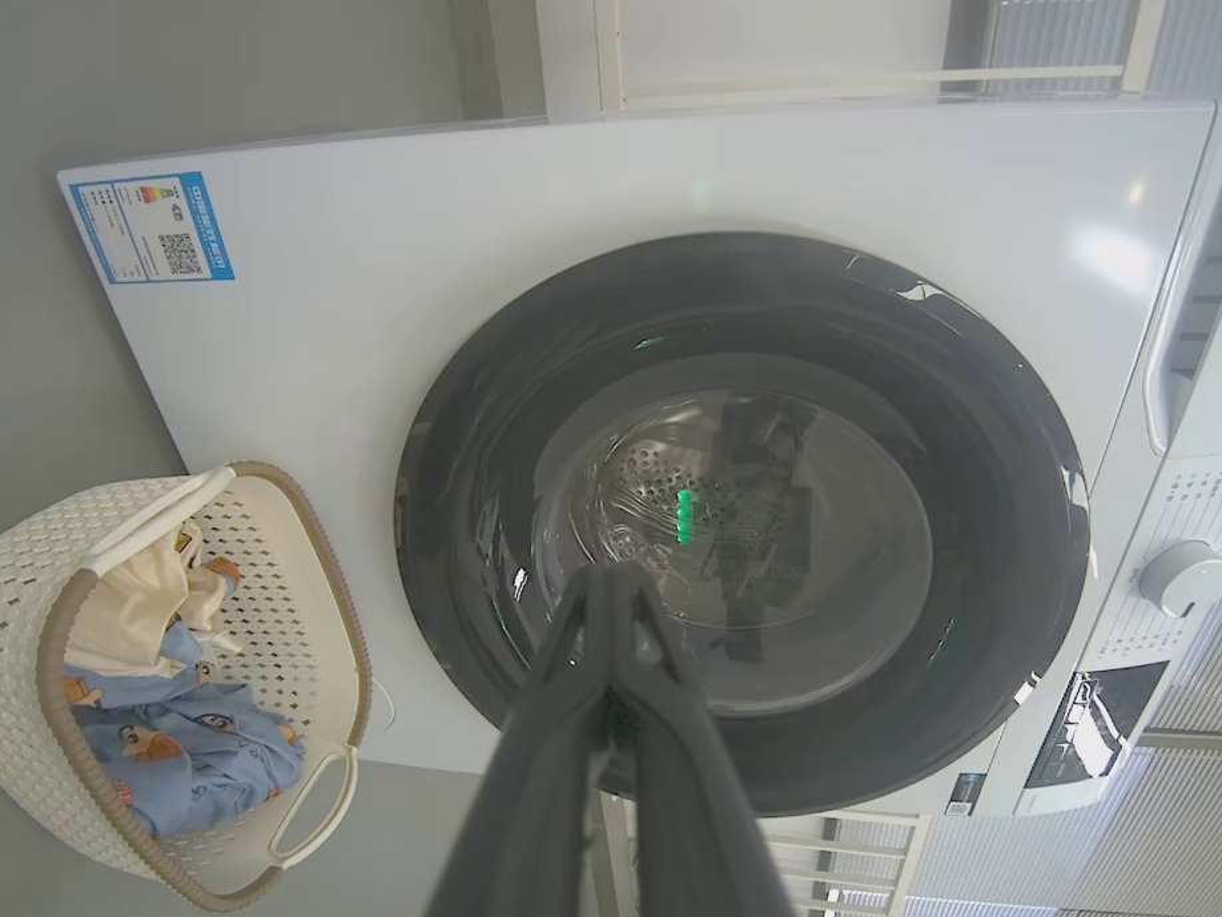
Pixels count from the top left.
Hey, how wide's the knob, in mm?
51
Say which is more distant from the camera: the knob or the door.
knob
